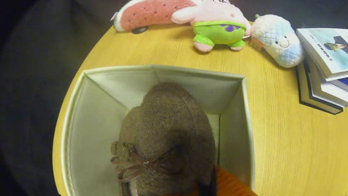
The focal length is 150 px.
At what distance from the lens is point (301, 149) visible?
225 millimetres

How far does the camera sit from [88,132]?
16.6cm

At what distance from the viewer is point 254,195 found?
67 millimetres

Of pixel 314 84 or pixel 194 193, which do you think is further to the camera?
pixel 314 84

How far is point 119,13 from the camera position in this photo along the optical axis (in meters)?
0.373

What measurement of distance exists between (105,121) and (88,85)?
6.6cm

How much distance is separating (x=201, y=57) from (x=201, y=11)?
0.142 metres

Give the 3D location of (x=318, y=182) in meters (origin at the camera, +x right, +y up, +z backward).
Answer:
(0.351, -0.250, -0.167)

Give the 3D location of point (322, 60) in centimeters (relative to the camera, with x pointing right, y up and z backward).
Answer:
(30.0, 10.5, -17.7)

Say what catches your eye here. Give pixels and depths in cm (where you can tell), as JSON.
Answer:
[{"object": "pink star-shaped plush", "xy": [216, 18], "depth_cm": 28.4}, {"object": "watermelon-slice plush", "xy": [154, 9], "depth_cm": 34.7}, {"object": "pale blue-and-white plush", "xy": [279, 39], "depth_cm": 27.0}, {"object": "black cloth wall", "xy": [53, 32]}, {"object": "light wooden bench", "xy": [299, 140], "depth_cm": 23.6}]

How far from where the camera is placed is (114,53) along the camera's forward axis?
0.408m

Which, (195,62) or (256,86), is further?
(195,62)

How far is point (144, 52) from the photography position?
39.2 cm

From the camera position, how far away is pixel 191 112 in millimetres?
127

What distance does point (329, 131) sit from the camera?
225 mm

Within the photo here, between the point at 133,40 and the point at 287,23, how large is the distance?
0.460 m

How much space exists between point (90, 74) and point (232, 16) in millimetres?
318

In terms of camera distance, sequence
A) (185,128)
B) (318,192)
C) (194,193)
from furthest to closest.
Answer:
(318,192) → (185,128) → (194,193)
